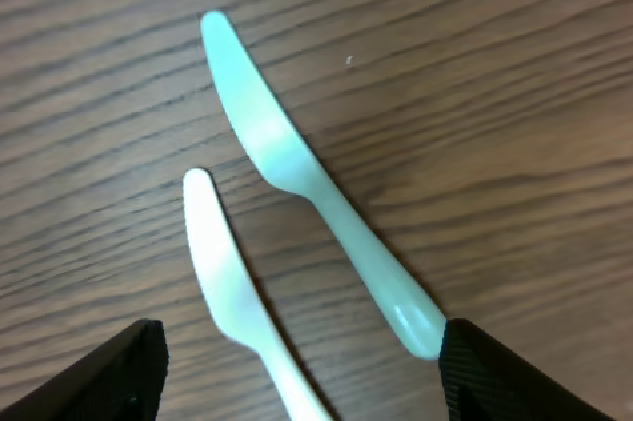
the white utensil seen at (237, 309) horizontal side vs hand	left
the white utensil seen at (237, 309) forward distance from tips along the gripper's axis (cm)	7.2
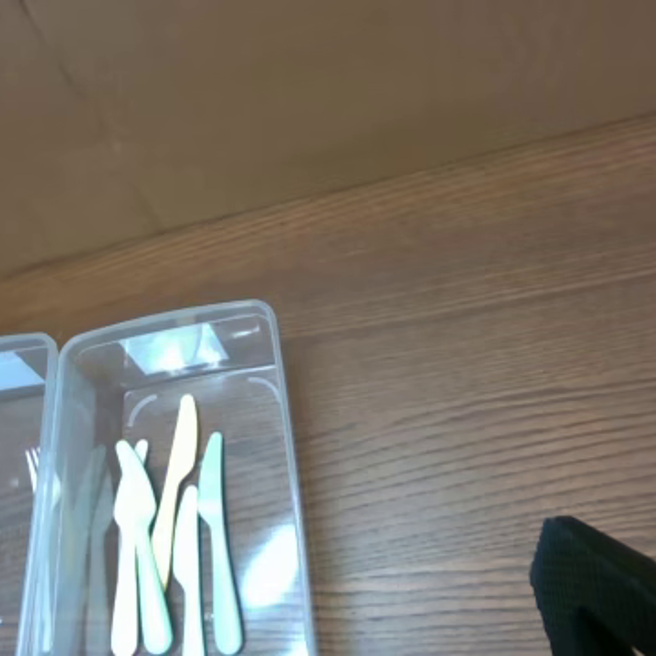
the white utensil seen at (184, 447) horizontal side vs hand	left
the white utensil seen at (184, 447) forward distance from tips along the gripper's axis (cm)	35.8
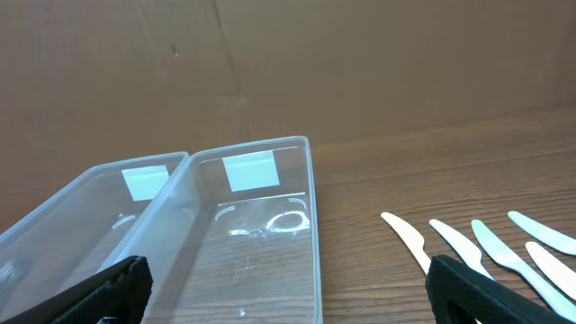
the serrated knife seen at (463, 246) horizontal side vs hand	right
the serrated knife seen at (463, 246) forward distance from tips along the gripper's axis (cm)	18.8
